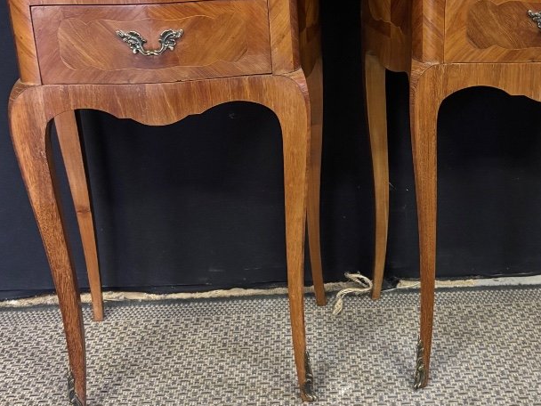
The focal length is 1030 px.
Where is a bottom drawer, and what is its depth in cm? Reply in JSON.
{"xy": [149, 33], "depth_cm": 124.4}
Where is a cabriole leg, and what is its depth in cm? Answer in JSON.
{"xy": [48, 223], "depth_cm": 133.6}
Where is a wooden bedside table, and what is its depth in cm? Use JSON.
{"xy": [158, 23], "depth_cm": 123.9}
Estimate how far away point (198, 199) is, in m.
1.675
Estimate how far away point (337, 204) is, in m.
1.691
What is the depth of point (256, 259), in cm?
170.7
